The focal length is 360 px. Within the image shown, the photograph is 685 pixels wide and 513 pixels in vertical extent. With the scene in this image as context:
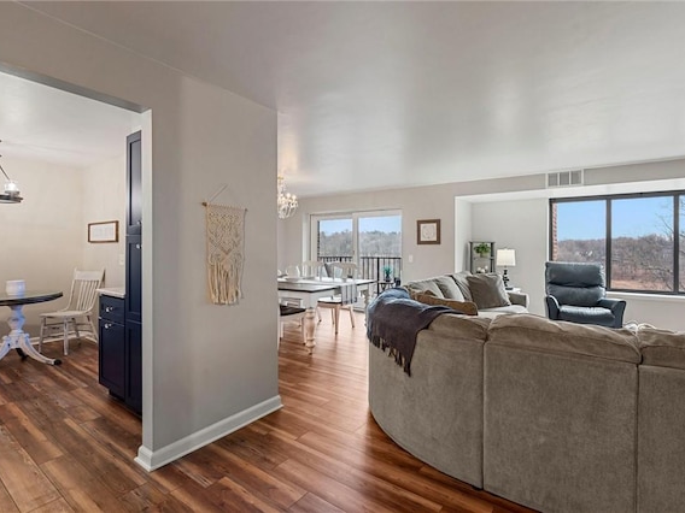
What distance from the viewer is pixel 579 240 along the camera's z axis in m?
5.74

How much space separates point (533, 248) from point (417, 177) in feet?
7.51

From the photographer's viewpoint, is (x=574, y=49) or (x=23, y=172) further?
(x=23, y=172)

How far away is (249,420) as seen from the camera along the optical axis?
267cm

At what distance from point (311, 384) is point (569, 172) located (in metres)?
4.40

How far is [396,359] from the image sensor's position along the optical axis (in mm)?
2295

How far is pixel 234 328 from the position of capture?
263 centimetres

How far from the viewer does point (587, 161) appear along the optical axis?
450 cm

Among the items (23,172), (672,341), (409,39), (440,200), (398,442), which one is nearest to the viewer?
(672,341)

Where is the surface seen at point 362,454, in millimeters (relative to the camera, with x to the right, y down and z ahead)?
(126, 1217, 2230)

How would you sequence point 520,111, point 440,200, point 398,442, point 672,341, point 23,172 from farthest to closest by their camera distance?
point 440,200
point 23,172
point 520,111
point 398,442
point 672,341

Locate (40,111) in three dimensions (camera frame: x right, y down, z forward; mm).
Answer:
(-2493, -1204, 3107)

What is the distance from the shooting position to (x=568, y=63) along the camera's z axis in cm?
214

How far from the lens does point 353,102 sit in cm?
280

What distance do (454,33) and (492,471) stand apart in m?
2.25

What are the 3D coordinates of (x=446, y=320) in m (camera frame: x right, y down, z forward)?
(0.59, 0.36, 2.03)

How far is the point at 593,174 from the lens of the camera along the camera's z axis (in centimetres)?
474

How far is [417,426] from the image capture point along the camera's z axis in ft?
7.02

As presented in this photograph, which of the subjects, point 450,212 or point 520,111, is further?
point 450,212

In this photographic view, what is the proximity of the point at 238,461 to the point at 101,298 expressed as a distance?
193 centimetres

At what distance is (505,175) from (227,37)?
4579 mm

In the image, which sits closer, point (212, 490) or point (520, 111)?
point (212, 490)

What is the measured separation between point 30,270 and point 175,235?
3.96m
